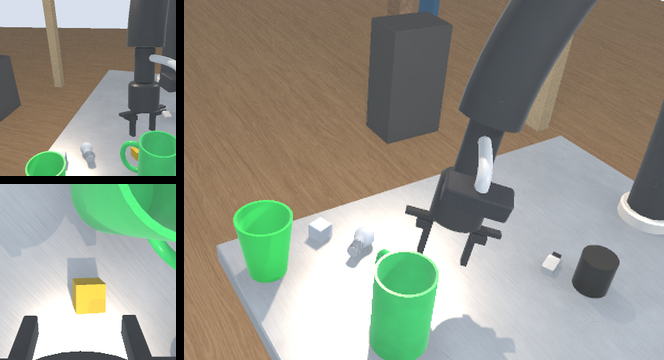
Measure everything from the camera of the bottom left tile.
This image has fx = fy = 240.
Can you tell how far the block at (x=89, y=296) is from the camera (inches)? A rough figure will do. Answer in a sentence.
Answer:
The range from the camera to the block at (x=89, y=296) is 7in.
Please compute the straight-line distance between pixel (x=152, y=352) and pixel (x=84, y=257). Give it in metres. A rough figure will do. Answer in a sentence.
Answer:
The direct distance between pixel (x=152, y=352) and pixel (x=84, y=257) works out to 0.10m.
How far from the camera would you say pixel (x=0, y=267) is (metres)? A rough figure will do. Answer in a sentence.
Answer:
Pixel (x=0, y=267) lies at roughly 0.17m from the camera.
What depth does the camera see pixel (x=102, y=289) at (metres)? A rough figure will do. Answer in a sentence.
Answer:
The depth of pixel (x=102, y=289) is 0.17m.
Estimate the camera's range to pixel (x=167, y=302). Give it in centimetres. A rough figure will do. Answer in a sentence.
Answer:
The depth of pixel (x=167, y=302) is 21cm.
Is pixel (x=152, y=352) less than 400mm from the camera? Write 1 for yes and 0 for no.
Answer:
1
